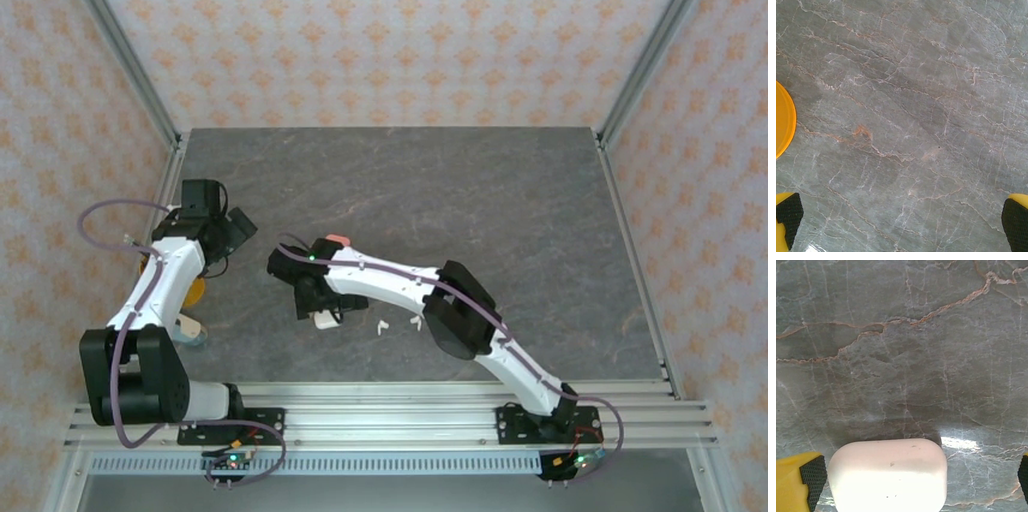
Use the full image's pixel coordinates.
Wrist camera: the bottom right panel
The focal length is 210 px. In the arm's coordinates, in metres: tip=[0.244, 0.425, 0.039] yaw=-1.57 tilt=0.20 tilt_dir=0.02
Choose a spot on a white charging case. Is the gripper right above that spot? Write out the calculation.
White charging case: pixel (889, 475)
Going straight down, the gripper lands at: (922, 457)
Error right in the picture ≈ -0.015 m
Error up in the picture ≈ -0.007 m
Picture right, in the arm's axes = (cos(yaw), sin(yaw)) = (cos(-1.57), sin(-1.57)) = (0.001, -1.000)
Picture up, in the arm's axes = (-sin(yaw), cos(yaw)) = (1.000, 0.001)
Move = error right × picture right + error up × picture up = -0.015 × (0.001, -1.000) + (-0.007) × (1.000, 0.001) = (-0.007, 0.015) m
New position = tip + move = (0.244, 0.425) + (-0.007, 0.015) = (0.237, 0.440) m
Distance to move = √((-0.007)² + 0.015²) = 0.017 m
Lined up (within 0.02 m)? 0.017 < 0.02, so yes
